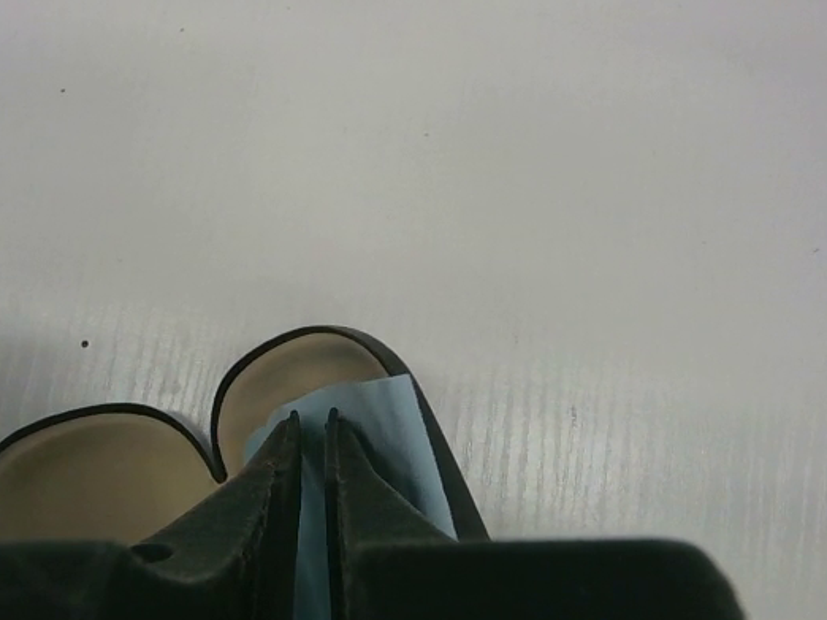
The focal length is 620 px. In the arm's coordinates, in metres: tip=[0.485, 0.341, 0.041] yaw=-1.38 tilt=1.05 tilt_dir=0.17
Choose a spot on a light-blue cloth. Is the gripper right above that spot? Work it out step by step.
Light-blue cloth: pixel (382, 408)
Where the gripper would land: (313, 437)
Error right in the picture ≈ 0.015 m
Error up in the picture ≈ 0.004 m
Picture right, in the arm's axes = (cos(yaw), sin(yaw)) = (cos(-1.38), sin(-1.38)) = (0.190, -0.982)
Picture up, in the arm's axes = (-sin(yaw), cos(yaw)) = (0.982, 0.190)
Move = error right × picture right + error up × picture up = 0.015 × (0.190, -0.982) + 0.004 × (0.982, 0.190) = (0.007, -0.014) m
New position = tip + move = (0.485, 0.341) + (0.007, -0.014) = (0.492, 0.327) m
Length of the move = √(0.007² + (-0.014)²) = 0.016 m
Lined up (within 0.02 m)? 0.016 < 0.02, so yes
